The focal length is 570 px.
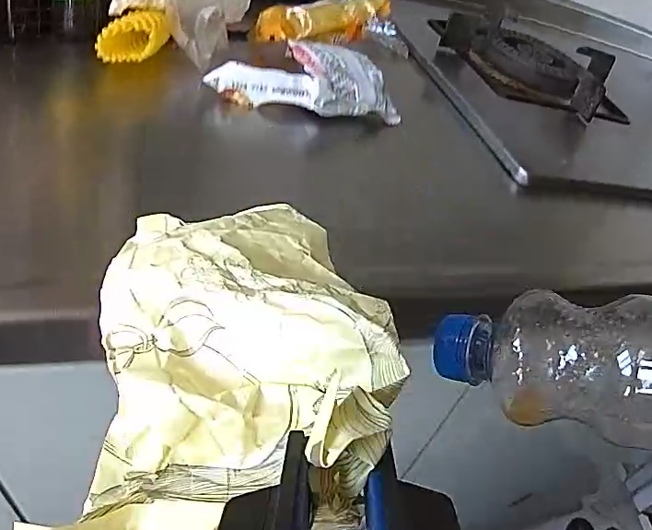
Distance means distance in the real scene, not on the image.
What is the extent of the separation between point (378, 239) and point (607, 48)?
79.7cm

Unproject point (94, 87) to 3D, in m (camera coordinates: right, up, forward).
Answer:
(-0.171, 0.134, 0.382)

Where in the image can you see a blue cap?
(459, 345)

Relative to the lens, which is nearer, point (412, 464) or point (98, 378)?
point (98, 378)

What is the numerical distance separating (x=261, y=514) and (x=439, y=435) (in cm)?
43.7

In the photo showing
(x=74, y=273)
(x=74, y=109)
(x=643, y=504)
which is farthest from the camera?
(x=643, y=504)

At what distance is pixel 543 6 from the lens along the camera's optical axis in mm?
812

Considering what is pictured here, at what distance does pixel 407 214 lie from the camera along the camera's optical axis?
0.342 metres

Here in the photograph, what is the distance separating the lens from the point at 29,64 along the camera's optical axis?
39.6cm

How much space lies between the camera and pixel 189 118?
0.373 metres

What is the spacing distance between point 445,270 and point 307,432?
211mm

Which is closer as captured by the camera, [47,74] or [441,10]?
[47,74]

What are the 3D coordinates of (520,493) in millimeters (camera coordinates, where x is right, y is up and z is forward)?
(299, -347, 783)

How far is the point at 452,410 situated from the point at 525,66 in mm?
353

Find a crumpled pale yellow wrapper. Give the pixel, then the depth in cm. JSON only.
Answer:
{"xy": [229, 357], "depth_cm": 13.8}

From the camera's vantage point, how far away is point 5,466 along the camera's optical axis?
35.9 cm

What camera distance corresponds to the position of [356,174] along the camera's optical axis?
1.185 feet

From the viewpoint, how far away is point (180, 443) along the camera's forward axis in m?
0.134

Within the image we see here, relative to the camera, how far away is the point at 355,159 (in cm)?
37.5
